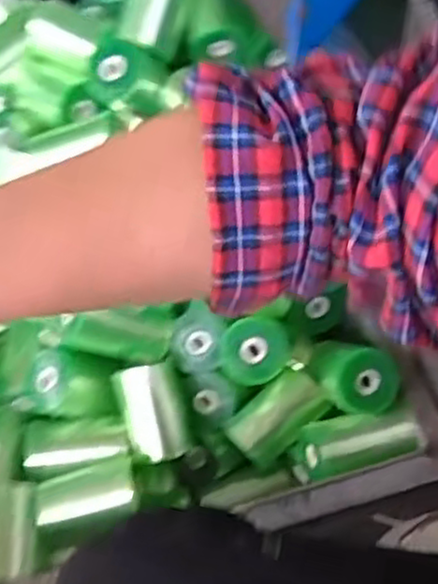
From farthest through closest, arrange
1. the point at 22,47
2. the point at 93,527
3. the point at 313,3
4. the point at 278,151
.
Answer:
1. the point at 22,47
2. the point at 93,527
3. the point at 313,3
4. the point at 278,151

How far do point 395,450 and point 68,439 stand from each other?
0.36 metres

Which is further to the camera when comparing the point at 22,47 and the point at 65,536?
the point at 22,47

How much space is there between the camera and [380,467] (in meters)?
0.71

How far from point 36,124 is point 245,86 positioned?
0.69m

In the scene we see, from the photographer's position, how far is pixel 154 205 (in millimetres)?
270

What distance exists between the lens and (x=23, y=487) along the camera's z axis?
773 mm

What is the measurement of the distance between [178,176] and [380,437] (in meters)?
0.53

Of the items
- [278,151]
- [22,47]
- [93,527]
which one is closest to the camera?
[278,151]

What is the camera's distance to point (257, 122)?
0.926 feet

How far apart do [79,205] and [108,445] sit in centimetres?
57.8

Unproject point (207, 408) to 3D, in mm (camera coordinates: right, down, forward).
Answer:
(-13, 132, 812)

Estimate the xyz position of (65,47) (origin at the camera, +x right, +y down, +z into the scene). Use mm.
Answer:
(-177, -278, 907)

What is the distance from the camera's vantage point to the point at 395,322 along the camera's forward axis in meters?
0.29

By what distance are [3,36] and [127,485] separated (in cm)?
56.2

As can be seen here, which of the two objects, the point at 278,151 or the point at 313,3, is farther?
the point at 313,3

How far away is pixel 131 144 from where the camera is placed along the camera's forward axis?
283mm

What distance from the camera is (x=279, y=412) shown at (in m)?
0.79

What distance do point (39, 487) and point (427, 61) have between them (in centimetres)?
63.2

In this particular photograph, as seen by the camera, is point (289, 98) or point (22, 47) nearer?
point (289, 98)

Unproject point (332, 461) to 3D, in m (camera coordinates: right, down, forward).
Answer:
(0.119, 0.178, 0.742)

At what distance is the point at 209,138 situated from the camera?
275 millimetres

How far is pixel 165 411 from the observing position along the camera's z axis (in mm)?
789
